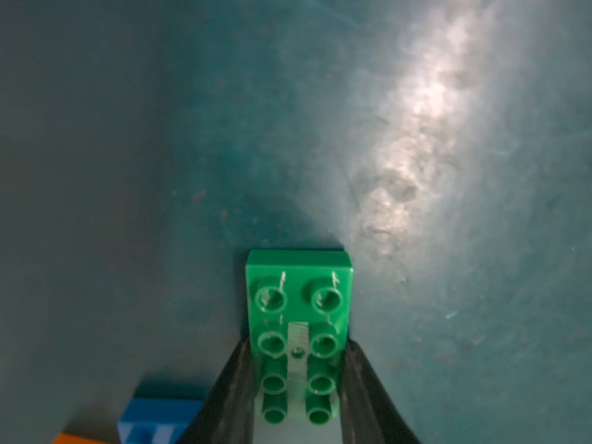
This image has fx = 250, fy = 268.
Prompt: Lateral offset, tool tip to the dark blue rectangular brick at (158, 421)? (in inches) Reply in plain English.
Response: The arm's lateral step to align the jaws with the dark blue rectangular brick at (158, 421) is 2.2in left.

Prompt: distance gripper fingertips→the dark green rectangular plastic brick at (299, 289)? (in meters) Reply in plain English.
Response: Distance from the claw tips to the dark green rectangular plastic brick at (299, 289) is estimated at 0.037m.

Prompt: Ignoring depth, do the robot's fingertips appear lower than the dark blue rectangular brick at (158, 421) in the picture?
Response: No.

